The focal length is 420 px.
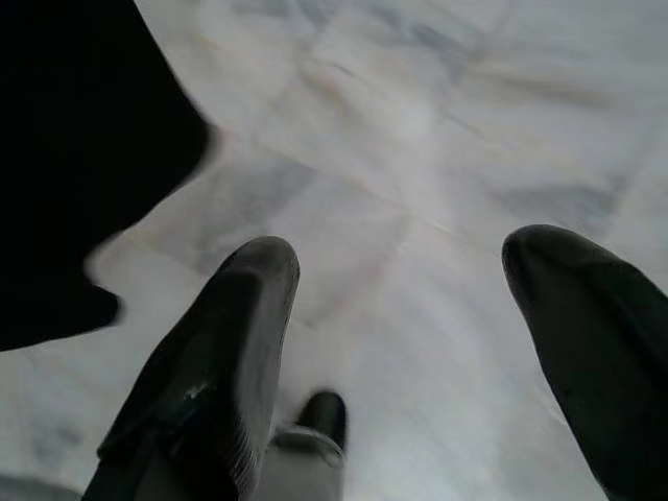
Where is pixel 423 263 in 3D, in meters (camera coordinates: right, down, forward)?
(0.138, 0.028, 0.657)

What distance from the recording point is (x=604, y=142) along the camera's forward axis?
772 mm

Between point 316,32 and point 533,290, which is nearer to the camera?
point 533,290

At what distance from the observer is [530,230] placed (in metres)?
0.097

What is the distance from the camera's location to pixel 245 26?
0.830 metres

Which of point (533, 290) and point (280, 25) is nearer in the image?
point (533, 290)

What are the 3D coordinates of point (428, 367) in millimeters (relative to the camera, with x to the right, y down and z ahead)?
(137, 179, 616)

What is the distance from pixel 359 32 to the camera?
31.67 inches

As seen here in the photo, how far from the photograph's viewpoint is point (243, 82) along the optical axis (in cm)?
79.5

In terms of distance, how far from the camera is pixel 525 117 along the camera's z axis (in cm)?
77.5

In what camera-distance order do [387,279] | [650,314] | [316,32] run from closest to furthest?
[650,314] < [387,279] < [316,32]

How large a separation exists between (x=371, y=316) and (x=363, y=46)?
0.509 meters

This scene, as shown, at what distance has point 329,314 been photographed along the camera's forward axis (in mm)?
646

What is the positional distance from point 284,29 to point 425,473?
804mm

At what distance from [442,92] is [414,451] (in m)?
0.603

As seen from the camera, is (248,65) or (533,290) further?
(248,65)

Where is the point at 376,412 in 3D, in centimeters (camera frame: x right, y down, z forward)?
(6.0, 23.9, 60.2)

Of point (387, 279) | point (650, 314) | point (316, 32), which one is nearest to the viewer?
point (650, 314)

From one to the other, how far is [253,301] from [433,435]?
1.976ft

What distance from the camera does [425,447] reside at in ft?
1.919

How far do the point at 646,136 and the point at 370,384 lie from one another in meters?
0.682

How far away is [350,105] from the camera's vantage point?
76.5 cm

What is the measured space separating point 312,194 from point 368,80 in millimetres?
250
